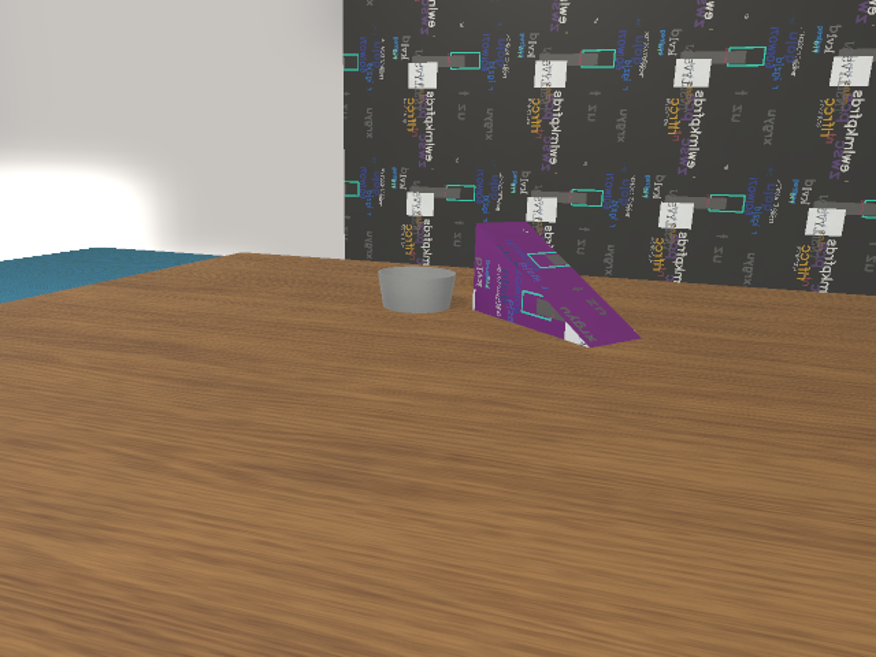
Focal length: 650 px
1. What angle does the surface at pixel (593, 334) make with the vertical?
62 degrees
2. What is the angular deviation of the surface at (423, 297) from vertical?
9 degrees
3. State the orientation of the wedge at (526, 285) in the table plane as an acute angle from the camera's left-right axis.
57 degrees
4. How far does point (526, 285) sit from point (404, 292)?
8.6cm
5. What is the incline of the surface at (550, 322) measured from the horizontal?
90 degrees
